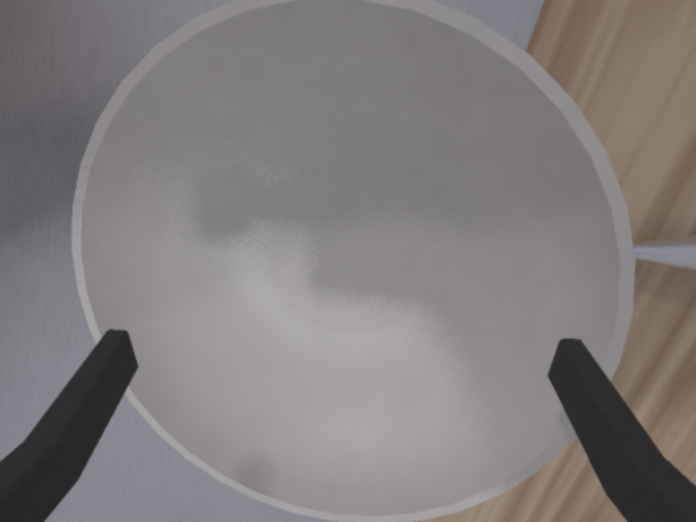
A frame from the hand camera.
3D distance between the bowl seen at (351, 250) and the spot at (647, 401) (m): 0.112
camera-to-spot at (398, 222) distance (m): 0.154
viewer distance to the spot at (200, 422) (m): 0.157
the spot at (398, 222) ↔ the spot at (680, 353) distance (m): 0.100
distance between the spot at (155, 82) and the spot at (200, 422) (m): 0.107
